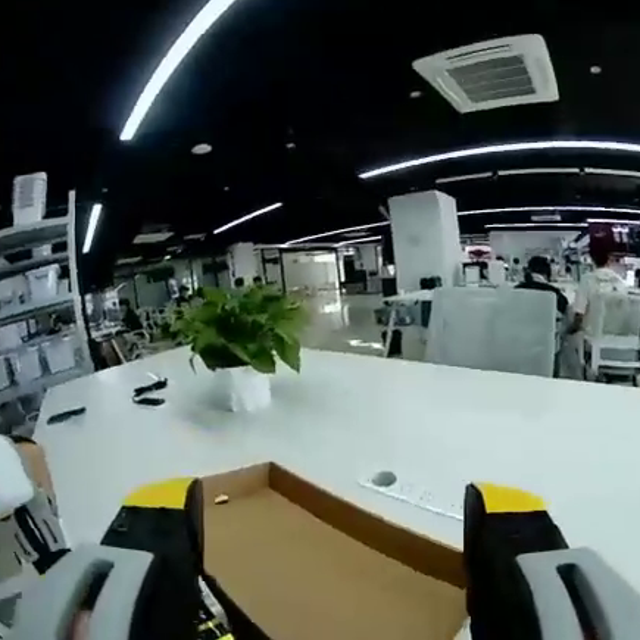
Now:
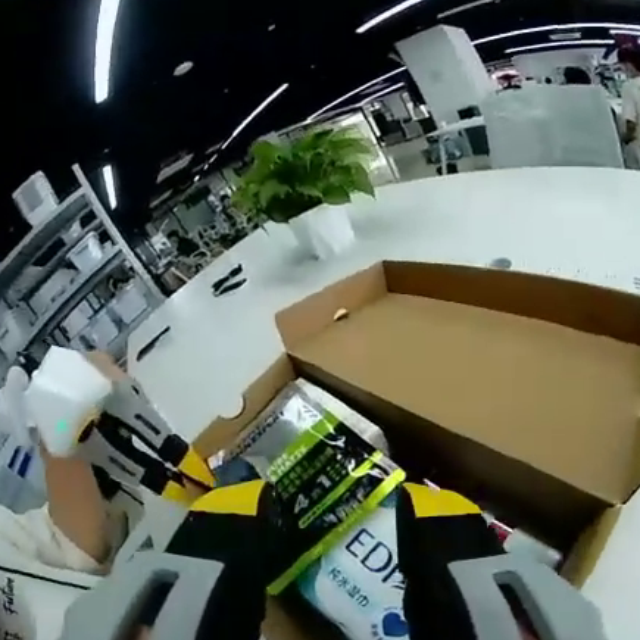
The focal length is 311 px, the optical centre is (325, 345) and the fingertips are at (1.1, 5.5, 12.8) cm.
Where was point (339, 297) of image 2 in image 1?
[224, 484]
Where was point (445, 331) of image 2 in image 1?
[294, 546]
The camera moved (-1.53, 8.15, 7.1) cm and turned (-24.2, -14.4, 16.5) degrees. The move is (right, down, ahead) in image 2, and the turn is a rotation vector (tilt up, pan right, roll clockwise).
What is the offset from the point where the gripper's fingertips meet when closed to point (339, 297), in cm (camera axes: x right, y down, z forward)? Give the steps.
In image 1: (224, 484)
Lens distortion: too large to triangulate
Depth ≈ 33.4 cm
Right of the camera = (x − centre x) × depth / focal length = (339 − 325) × 33.4 / 311 = 1.5 cm
Down from the camera = (y − centre y) × depth / focal length = (297 − 345) × 33.4 / 311 = -5.2 cm
From the fingertips = (right, down, depth) − fingertips = (1.5, -5.2, 33.4) − (1.1, 5.5, 12.8) = (0.4, -10.7, 20.6) cm
Between the fingers? no
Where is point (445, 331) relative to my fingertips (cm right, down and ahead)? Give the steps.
In image 1: (294, 546)
Lens distortion: too large to triangulate
Depth ≈ 25.4 cm
Right of the camera ≈ 10.3 cm
Down from the camera ≈ -1.2 cm
From the fingertips = (right, down, depth) − fingertips = (10.3, -1.2, 25.4) − (1.1, 5.5, 12.8) = (9.2, -6.7, 12.6) cm
Between the fingers? no
